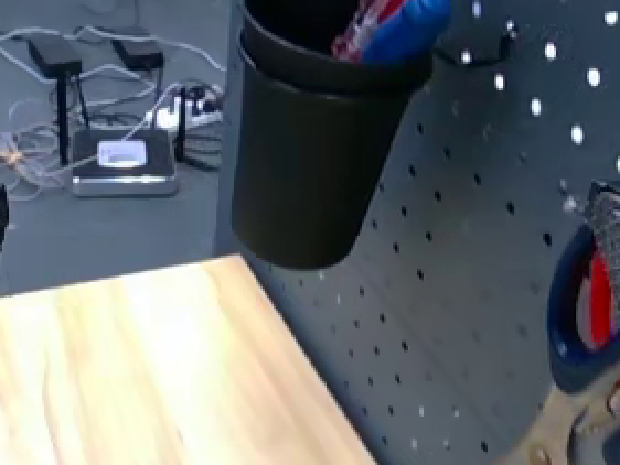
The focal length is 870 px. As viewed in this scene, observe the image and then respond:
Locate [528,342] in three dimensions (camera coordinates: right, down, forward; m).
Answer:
(0.085, 0.043, 0.363)

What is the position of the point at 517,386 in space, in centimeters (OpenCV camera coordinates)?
(8.4, 6.2, 37.8)

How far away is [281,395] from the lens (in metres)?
0.549

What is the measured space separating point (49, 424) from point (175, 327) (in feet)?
0.373

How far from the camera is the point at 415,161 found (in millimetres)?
415

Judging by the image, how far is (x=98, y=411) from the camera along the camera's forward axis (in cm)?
52.3

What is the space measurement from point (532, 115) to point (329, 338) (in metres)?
0.257

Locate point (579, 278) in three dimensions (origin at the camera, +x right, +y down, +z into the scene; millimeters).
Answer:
(88, 14, 303)

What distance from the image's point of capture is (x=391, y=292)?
46.7 centimetres

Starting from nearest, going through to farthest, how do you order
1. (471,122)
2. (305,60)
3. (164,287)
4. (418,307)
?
(305,60) → (471,122) → (418,307) → (164,287)

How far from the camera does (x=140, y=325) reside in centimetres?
59.0

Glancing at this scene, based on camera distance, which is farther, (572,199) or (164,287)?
(164,287)

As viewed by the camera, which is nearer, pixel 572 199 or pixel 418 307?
pixel 572 199

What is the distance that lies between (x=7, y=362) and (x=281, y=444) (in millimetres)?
179

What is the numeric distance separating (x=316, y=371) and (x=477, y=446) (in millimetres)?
175

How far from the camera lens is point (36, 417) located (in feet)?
1.676

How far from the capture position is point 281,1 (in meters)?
0.345

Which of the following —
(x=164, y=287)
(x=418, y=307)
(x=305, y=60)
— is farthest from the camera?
(x=164, y=287)

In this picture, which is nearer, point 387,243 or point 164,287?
point 387,243

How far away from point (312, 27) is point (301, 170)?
0.063 m

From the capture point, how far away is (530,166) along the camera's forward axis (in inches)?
13.26

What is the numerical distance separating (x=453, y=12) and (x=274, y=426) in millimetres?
277

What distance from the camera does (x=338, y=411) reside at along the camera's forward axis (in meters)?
0.543
